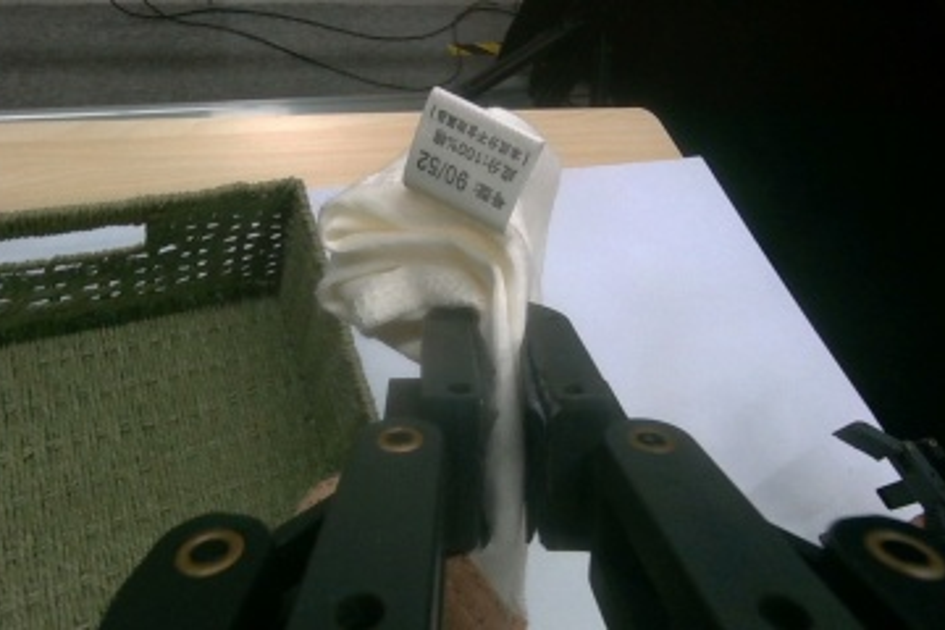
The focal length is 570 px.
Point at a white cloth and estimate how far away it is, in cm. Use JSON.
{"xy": [418, 258], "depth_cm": 10.9}
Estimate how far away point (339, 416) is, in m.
0.34
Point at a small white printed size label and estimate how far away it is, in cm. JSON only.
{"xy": [473, 156], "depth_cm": 10.2}
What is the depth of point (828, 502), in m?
0.53
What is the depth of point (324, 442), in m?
0.38
